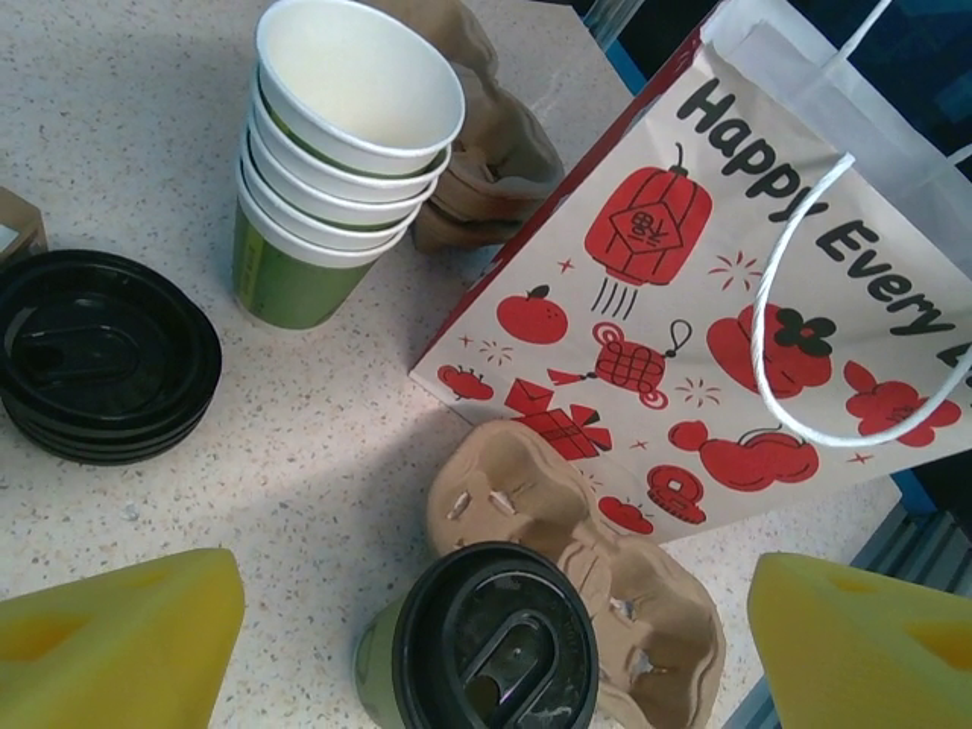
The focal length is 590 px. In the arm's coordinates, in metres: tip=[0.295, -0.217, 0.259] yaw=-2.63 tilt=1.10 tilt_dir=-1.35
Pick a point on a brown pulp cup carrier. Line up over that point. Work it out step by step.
Brown pulp cup carrier: pixel (508, 486)
Spot straight below the gripper: (243, 672)
Error right in the image ≈ 0.138 m
Error up in the image ≈ 0.113 m
Image right, in the arm's axes = (cos(yaw), sin(yaw)) = (cos(-2.63), sin(-2.63)) = (-0.872, -0.490)
Image up, in the arm's axes = (-sin(yaw), cos(yaw)) = (0.490, -0.872)
Move = error right * image right + error up * image up = 0.138 * (-0.872, -0.490) + 0.113 * (0.490, -0.872) = (-0.065, -0.166) m
Goal = tip + move = (0.295, -0.217) + (-0.065, -0.166) = (0.230, -0.383) m
Length of the move = sqrt((-0.065)^2 + (-0.166)^2) = 0.178 m
Already lined up (within 0.02 m)? 0.178 >= 0.02, so no
